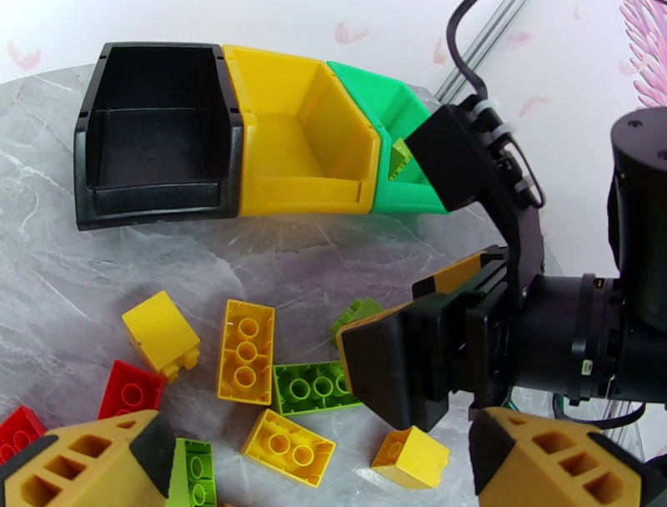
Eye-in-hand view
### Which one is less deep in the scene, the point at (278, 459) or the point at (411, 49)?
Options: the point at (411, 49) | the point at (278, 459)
the point at (278, 459)

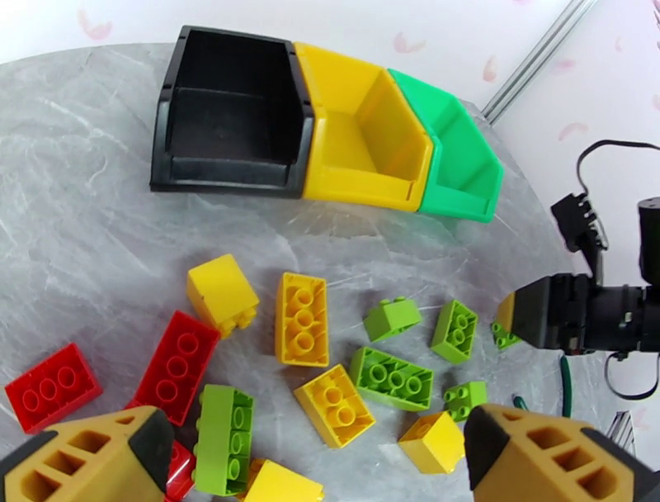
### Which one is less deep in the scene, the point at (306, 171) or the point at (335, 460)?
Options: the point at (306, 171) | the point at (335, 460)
the point at (335, 460)

